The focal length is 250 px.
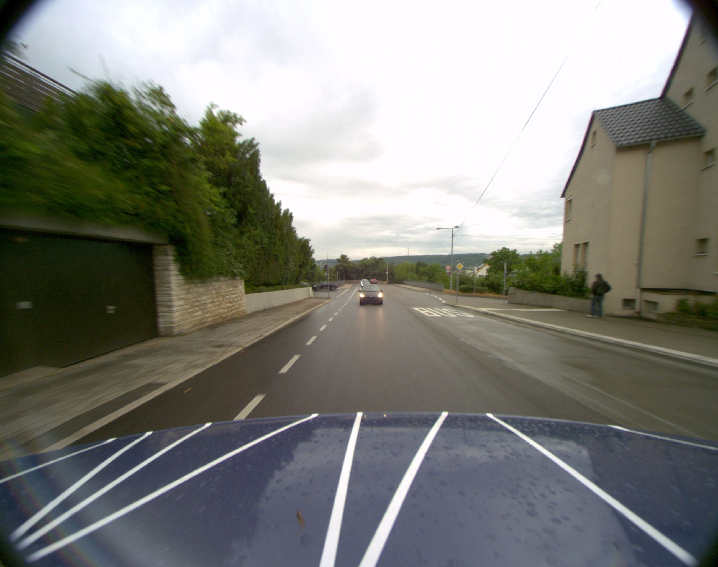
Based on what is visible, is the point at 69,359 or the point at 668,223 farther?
the point at 668,223

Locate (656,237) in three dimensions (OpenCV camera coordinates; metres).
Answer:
(11.81, -1.96, 10.05)

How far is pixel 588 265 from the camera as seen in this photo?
13.1 meters

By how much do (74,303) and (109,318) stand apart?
0.80 meters

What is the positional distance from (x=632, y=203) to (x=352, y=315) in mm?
12794

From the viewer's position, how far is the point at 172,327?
279 inches

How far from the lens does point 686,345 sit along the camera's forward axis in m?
6.35

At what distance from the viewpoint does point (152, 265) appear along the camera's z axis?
22.6ft

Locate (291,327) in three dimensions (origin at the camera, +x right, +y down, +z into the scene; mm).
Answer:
(-2649, 1579, 9727)

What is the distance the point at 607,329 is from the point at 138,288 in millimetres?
14283

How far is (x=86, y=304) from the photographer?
17.3 ft

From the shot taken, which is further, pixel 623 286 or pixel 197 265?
pixel 623 286

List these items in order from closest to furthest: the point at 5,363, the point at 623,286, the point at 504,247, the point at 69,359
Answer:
1. the point at 5,363
2. the point at 69,359
3. the point at 623,286
4. the point at 504,247

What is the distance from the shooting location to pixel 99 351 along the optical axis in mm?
5493

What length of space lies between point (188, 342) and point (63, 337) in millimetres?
2428

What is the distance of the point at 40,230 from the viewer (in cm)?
423

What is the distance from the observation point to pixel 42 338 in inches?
180

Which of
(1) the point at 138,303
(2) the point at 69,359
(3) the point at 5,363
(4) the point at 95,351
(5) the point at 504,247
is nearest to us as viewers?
(3) the point at 5,363

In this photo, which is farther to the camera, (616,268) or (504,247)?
(504,247)

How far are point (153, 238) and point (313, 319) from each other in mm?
6856

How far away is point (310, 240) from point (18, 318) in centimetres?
1998

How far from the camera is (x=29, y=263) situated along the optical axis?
14.4ft

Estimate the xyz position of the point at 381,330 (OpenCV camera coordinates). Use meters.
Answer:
(0.73, 1.54, 8.85)
